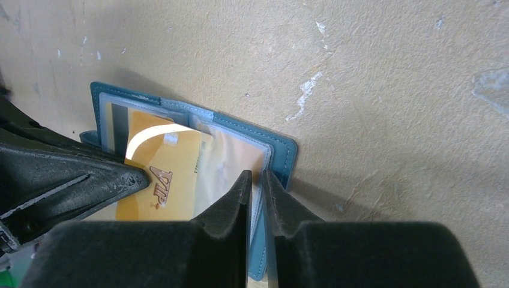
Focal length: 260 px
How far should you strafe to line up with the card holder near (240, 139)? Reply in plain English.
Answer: Roughly 1 cm left for the card holder.
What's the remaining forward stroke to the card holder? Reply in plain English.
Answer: I'd say 2 cm.
